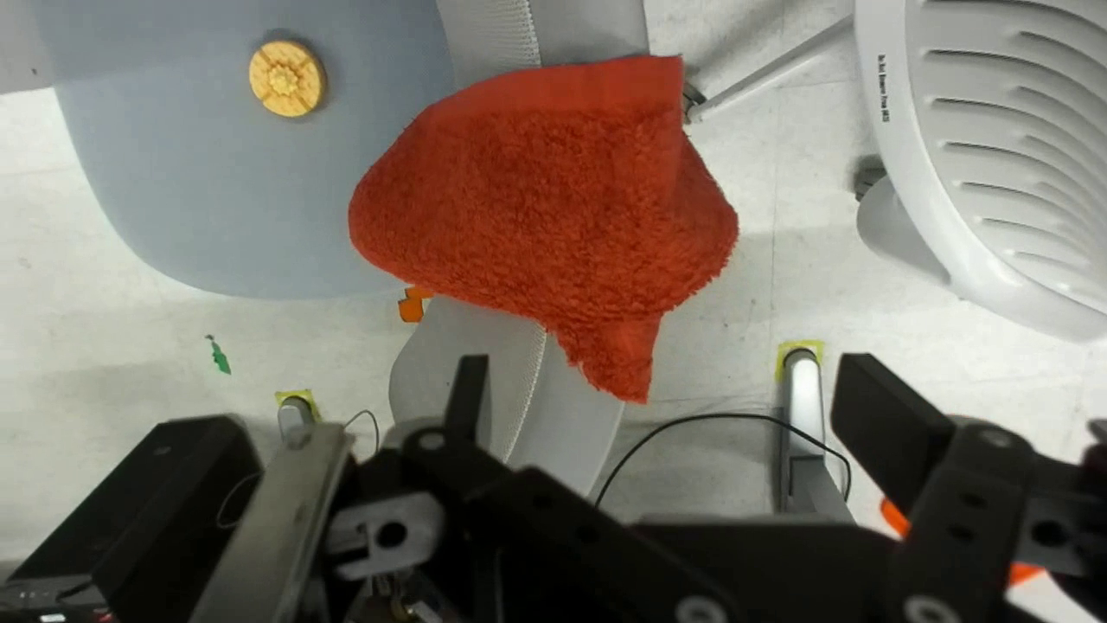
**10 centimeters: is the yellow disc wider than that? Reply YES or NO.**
NO.

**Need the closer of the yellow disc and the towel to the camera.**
towel

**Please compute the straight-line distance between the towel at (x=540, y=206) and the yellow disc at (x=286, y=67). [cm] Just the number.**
49

